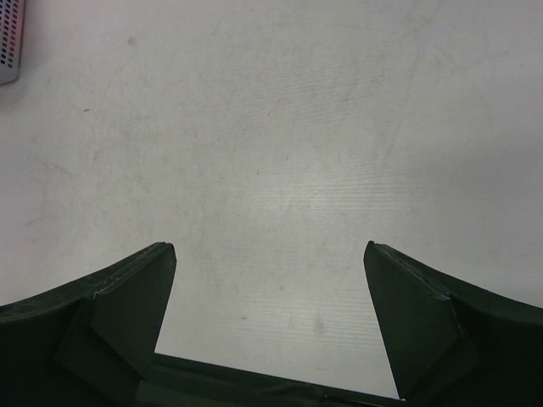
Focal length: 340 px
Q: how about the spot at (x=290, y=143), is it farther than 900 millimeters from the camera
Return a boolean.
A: False
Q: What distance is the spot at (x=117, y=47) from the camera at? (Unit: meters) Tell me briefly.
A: In this image, the depth of the spot at (x=117, y=47) is roughly 0.507 meters.
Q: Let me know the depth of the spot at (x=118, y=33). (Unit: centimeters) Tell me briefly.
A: The camera sees the spot at (x=118, y=33) at a depth of 51.1 centimeters.
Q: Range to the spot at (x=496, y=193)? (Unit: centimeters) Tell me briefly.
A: From the viewpoint of this photo, the spot at (x=496, y=193) is 28.4 centimeters away.
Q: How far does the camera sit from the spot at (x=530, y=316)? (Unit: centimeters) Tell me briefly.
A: The estimated depth of the spot at (x=530, y=316) from the camera is 6.4 centimeters.
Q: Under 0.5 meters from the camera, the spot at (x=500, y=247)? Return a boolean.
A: True
